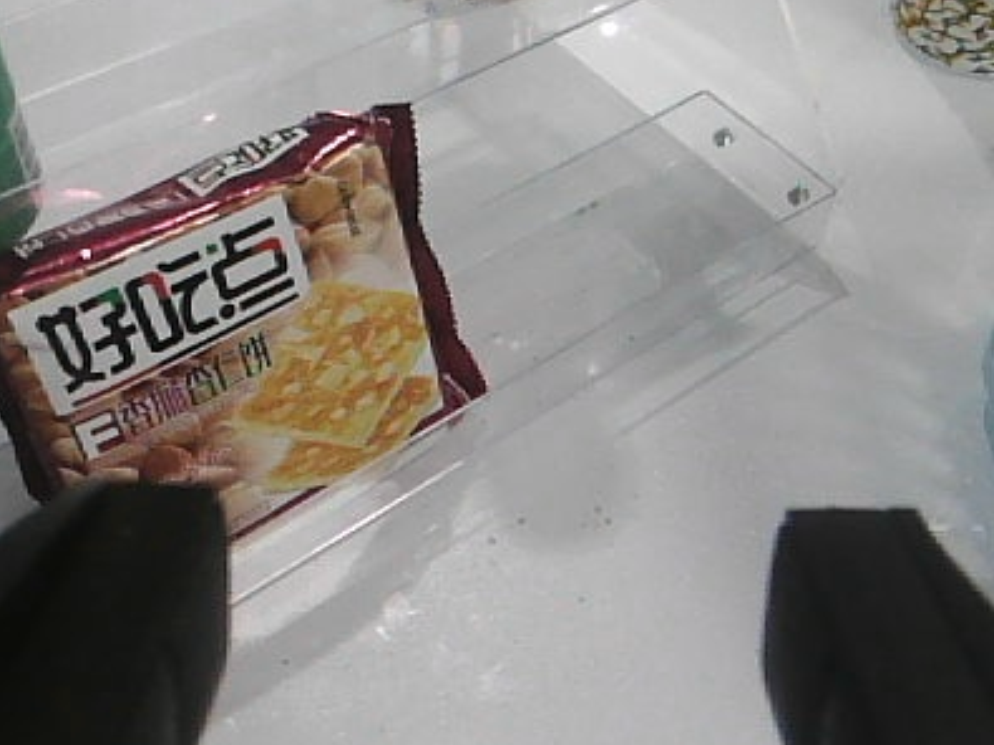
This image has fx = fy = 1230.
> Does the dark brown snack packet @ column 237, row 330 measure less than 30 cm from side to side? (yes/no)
Yes.
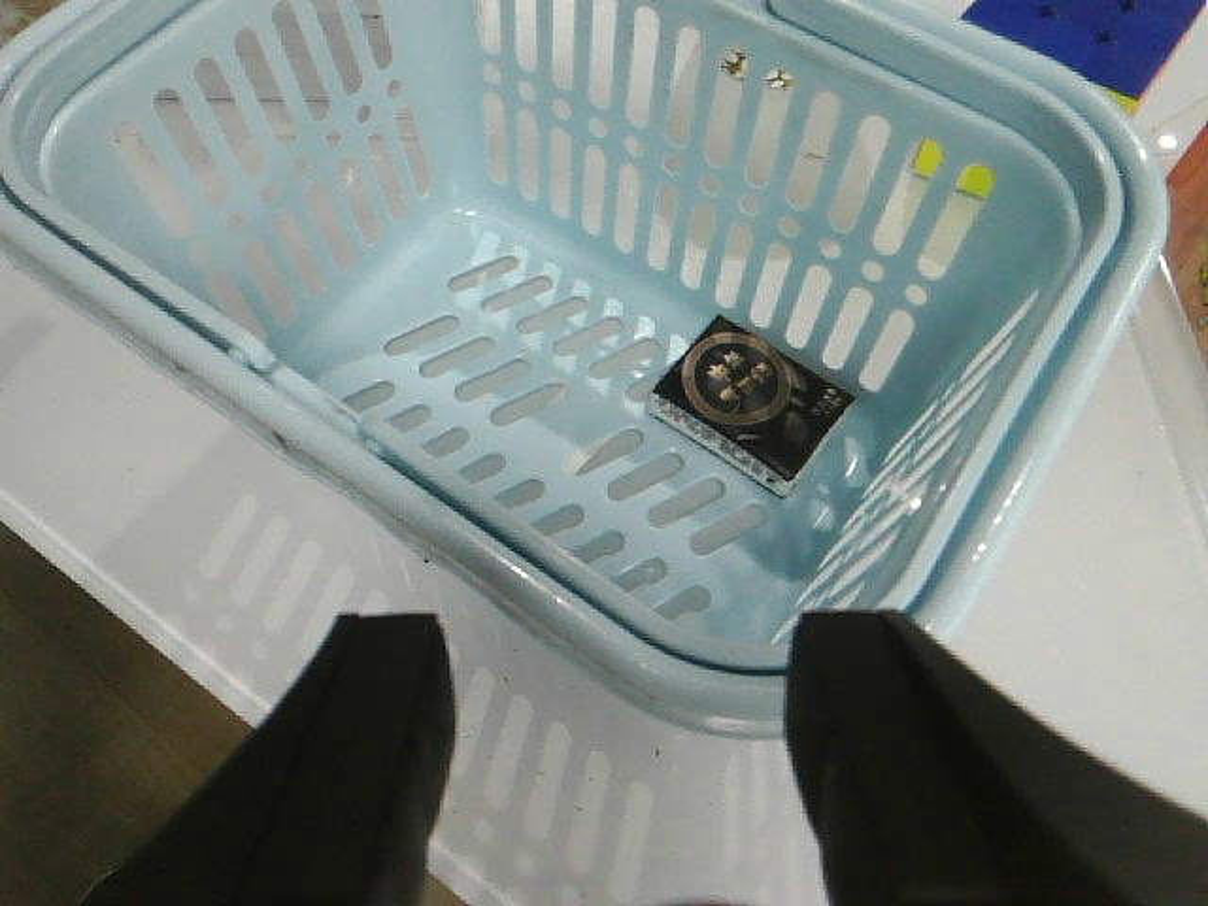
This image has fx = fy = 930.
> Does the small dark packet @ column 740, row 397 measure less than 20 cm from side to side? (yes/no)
Yes.
